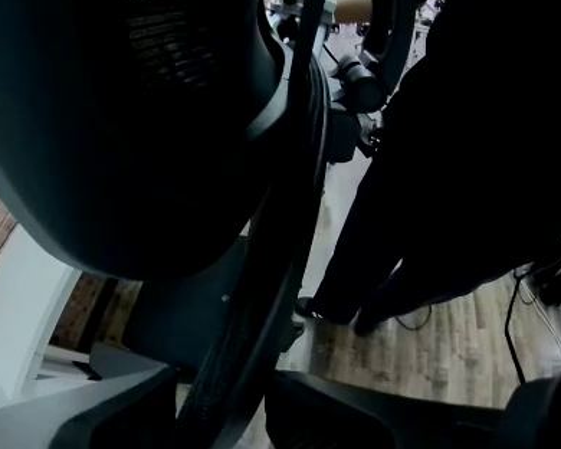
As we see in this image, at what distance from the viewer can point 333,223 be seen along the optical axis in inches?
54.00

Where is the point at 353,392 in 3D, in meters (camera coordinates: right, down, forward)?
(0.026, 0.051, 0.057)

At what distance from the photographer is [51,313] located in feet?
1.085

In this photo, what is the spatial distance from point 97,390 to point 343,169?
1.820 metres

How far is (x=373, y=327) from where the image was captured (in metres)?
0.946

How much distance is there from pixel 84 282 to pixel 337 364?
1.503m

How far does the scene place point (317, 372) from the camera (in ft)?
2.811

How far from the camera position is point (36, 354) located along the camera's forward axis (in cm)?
26.6

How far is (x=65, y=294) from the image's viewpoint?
15.30 inches

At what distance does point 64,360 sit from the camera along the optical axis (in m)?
0.649

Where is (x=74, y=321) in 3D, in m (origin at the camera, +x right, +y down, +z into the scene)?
(-1.200, 0.546, 0.819)

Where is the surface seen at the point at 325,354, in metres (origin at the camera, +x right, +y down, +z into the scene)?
(0.235, 0.585, 0.909)

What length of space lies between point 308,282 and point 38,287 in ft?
3.733

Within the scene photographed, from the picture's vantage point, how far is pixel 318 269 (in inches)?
46.04

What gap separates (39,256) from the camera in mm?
417
